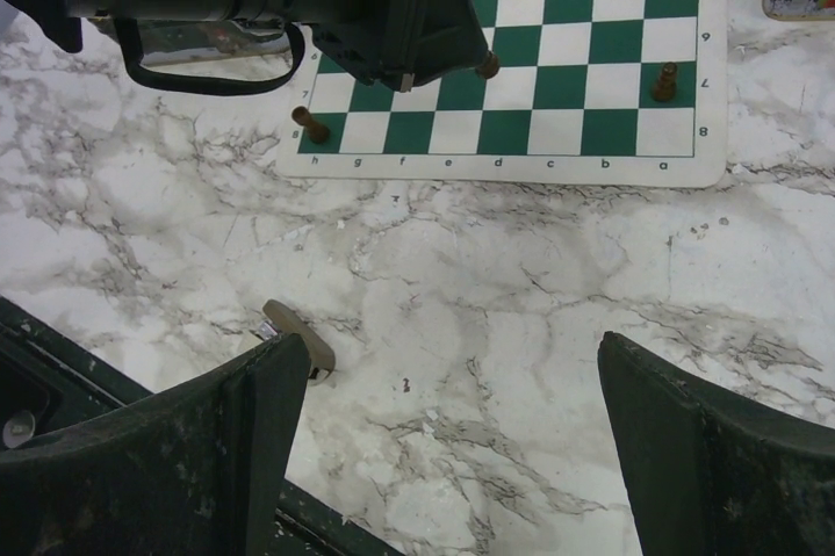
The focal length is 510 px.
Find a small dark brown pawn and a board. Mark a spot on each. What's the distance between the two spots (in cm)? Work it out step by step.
Small dark brown pawn: pixel (316, 131), depth: about 39.4 cm
Board: pixel (559, 123), depth: about 36.0 cm
Offset in the image plane: about 18.4 cm
Depth offset = 39.4 - 36.0 = 3.4 cm
Total distance = sqrt(offset in the image plane^2 + depth offset^2) = sqrt(18.4^2 + 3.4^2) = 18.7 cm
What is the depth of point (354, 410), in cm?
34.2
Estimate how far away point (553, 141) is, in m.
0.36
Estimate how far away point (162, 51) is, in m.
0.45
